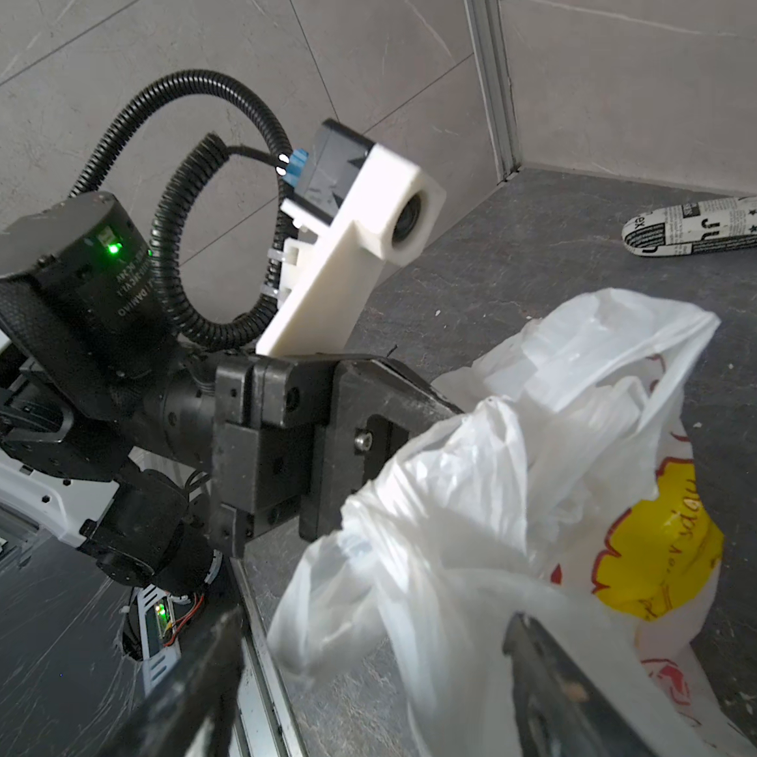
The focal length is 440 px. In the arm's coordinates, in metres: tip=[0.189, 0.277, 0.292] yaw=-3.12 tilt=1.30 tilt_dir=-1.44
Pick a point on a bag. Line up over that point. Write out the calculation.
Bag: pixel (517, 497)
Where the gripper would land: (385, 637)
Offset right in the image ≈ 0.034 m
Offset up in the image ≈ 0.030 m
Image right, in the arm's axes = (cos(yaw), sin(yaw)) = (cos(-3.12), sin(-3.12)) = (-1.000, -0.022)
Image up, in the arm's axes = (-sin(yaw), cos(yaw)) = (0.022, -1.000)
Move = offset right · image right + offset up · image up = 0.034 · (-1.000, -0.022) + 0.030 · (0.022, -1.000) = (-0.033, -0.031) m
Target = tip + move = (0.189, 0.277) + (-0.033, -0.031) = (0.156, 0.246) m
Length of the move = √((-0.033)² + (-0.031)²) = 0.045 m
Already lined up (within 0.02 m)? 0.045 ≥ 0.02, so no
